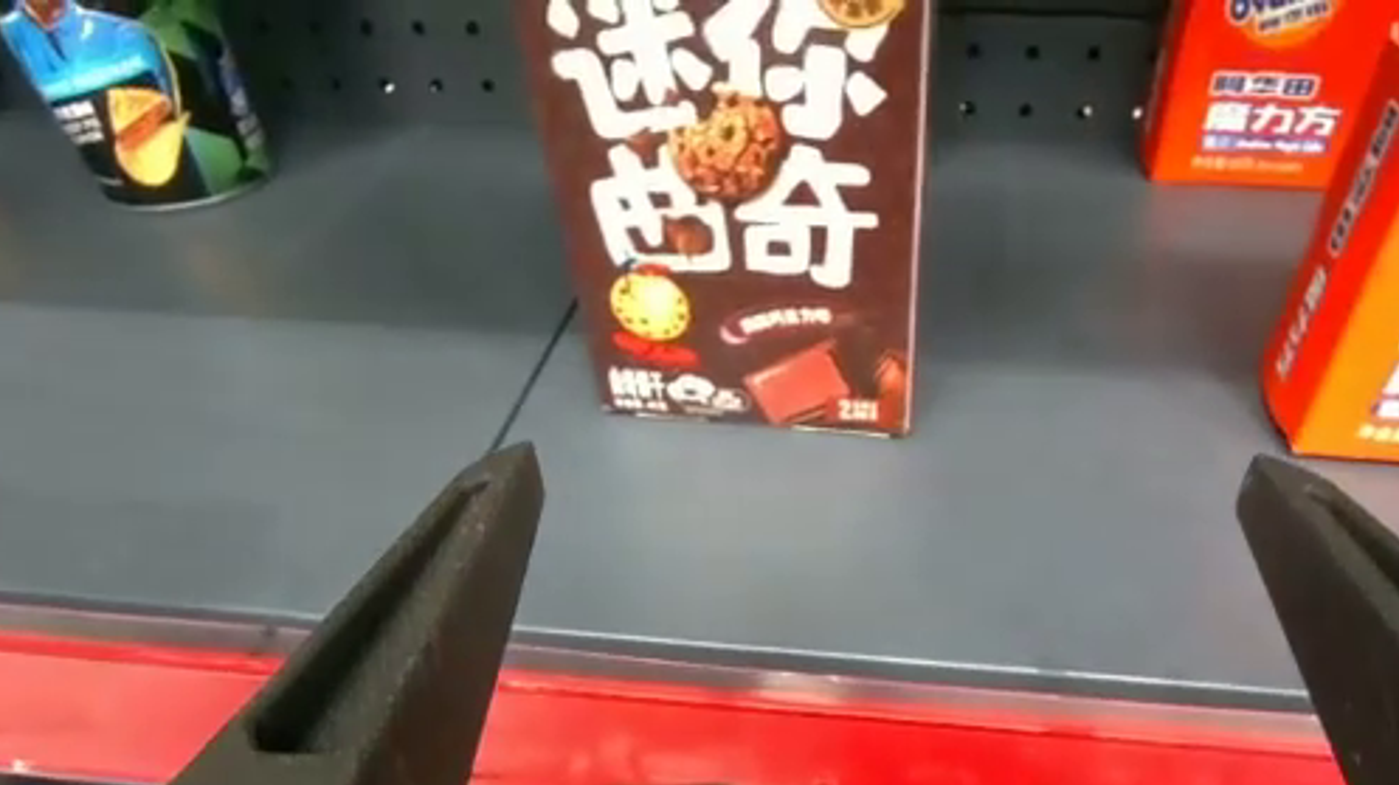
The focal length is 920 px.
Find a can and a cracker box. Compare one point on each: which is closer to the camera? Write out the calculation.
Can: pixel (125, 60), depth ~ 32.9 cm
Cracker box: pixel (727, 108), depth ~ 19.9 cm
Depths: 19.9 < 32.9
Closer: cracker box
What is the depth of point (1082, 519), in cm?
22.7
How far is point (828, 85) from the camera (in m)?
0.192
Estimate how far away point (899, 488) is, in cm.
23.6
